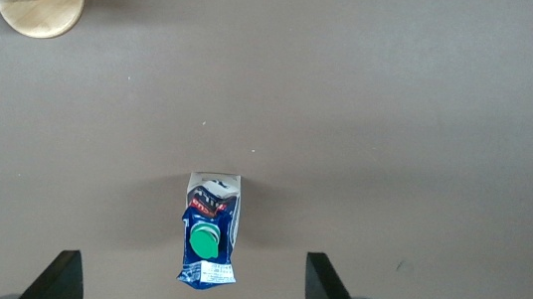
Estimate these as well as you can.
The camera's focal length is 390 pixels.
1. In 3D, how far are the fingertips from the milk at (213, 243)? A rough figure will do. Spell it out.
Nine inches.
